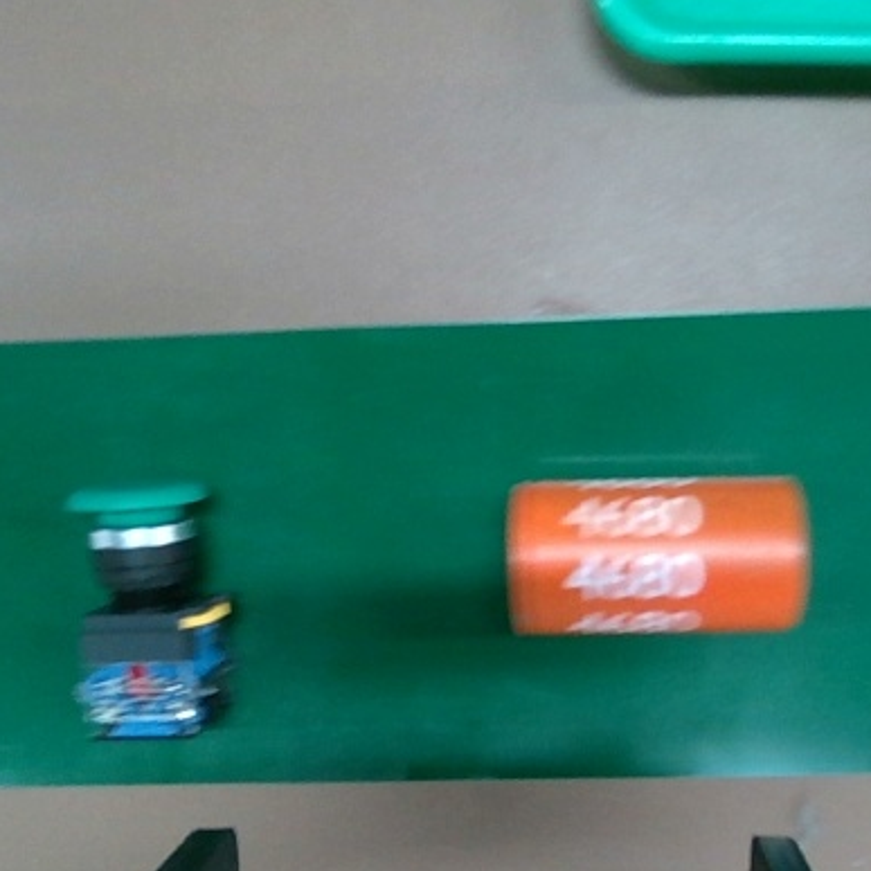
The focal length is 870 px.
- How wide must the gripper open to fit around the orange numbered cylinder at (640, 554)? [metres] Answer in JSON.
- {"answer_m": 0.042}
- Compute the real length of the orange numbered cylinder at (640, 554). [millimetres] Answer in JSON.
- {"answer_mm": 82}
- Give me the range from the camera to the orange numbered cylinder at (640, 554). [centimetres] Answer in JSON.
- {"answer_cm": 23.5}
